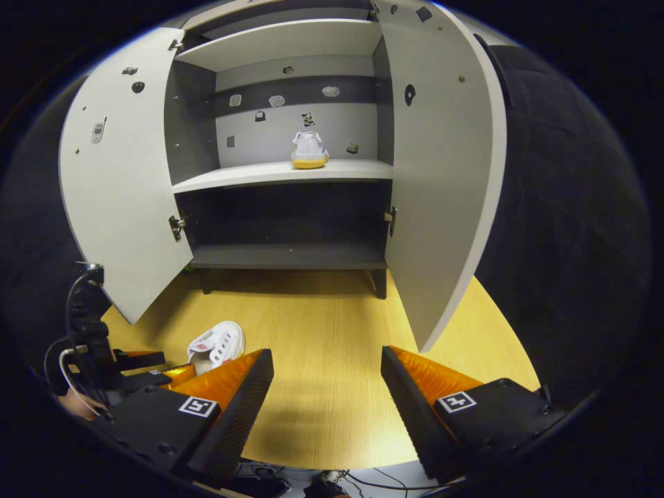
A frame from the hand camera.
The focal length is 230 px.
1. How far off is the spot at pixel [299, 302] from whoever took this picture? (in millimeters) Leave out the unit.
541
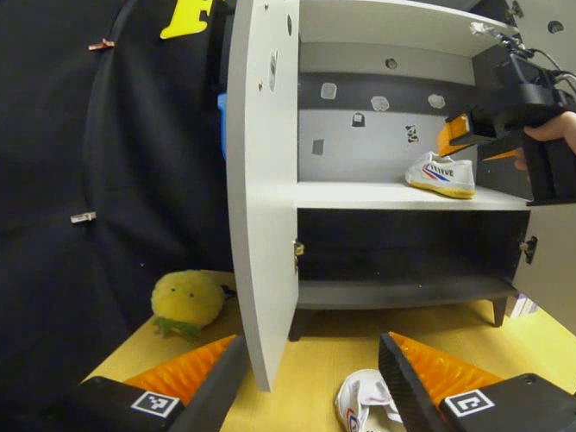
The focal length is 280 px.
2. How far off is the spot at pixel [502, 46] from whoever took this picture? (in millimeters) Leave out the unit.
374
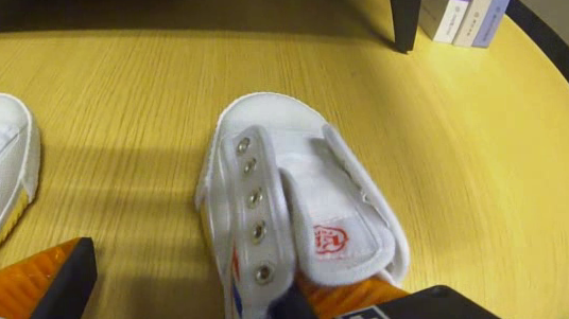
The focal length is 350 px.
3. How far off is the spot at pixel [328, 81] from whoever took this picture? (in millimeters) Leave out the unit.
290
